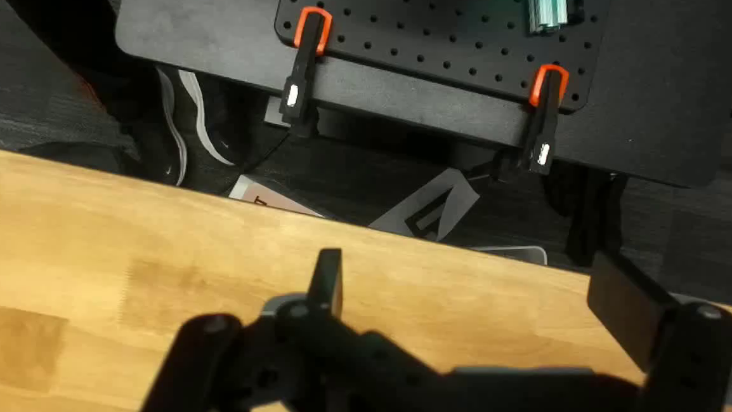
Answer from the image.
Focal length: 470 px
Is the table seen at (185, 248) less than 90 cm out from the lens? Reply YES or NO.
YES.
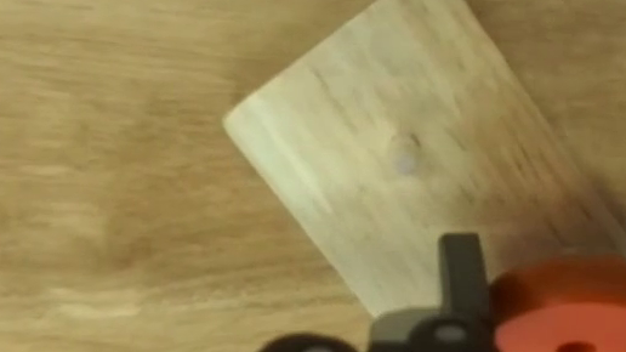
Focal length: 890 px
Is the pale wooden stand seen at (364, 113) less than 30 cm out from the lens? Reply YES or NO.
YES.
